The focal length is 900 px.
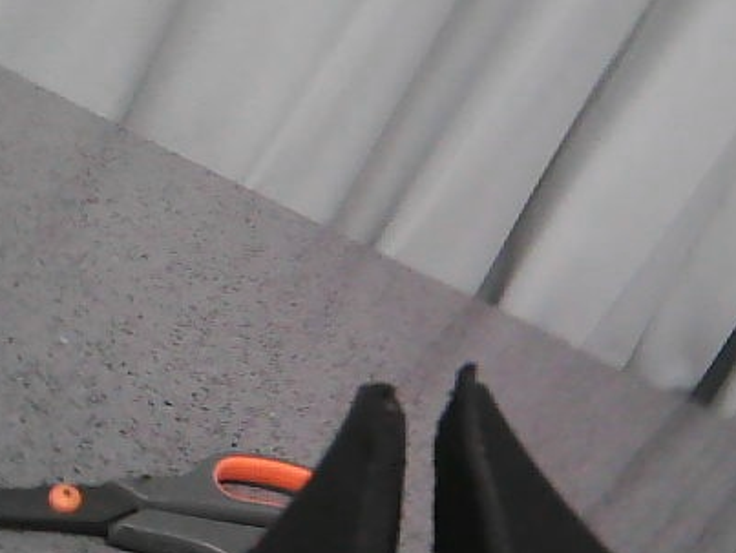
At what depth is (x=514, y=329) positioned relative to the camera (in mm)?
674

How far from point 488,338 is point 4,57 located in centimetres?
35.6

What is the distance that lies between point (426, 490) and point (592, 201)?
31.6cm

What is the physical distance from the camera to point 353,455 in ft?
0.308

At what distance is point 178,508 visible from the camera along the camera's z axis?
0.327 metres

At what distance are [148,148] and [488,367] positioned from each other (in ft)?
0.854

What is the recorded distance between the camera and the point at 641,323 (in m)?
0.729

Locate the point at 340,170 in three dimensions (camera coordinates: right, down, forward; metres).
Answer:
(-0.019, -0.072, 0.613)

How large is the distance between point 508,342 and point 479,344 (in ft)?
0.135

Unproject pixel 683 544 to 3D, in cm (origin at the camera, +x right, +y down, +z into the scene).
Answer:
(18.3, 15.4, 52.9)

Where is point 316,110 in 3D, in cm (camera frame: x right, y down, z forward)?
(-3.4, -10.9, 58.4)

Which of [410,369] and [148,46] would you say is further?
[148,46]

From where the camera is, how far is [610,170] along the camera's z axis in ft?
2.155

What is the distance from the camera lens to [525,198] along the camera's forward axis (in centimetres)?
66.7

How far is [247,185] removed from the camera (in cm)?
61.1

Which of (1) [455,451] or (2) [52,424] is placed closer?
(1) [455,451]

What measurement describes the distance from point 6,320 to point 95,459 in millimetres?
75

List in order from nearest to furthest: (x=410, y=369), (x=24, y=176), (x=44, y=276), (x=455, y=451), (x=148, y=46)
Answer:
(x=455, y=451) → (x=44, y=276) → (x=24, y=176) → (x=410, y=369) → (x=148, y=46)

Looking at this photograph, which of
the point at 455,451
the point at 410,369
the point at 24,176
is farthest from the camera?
the point at 410,369

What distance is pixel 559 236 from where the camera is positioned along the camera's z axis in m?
0.680

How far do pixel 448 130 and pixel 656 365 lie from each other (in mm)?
323

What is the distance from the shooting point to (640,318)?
72.7 centimetres
